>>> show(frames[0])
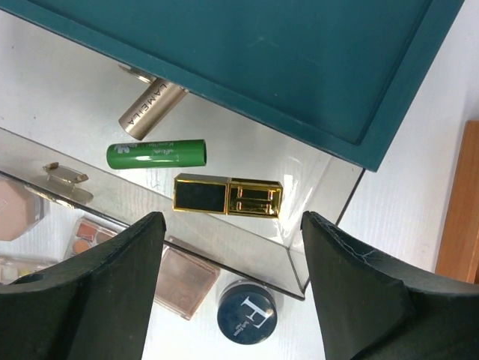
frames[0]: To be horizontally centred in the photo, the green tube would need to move right.
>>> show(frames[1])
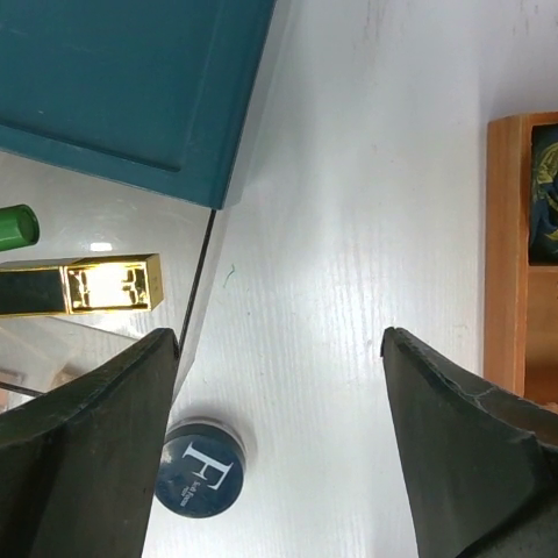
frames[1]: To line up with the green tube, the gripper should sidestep left.
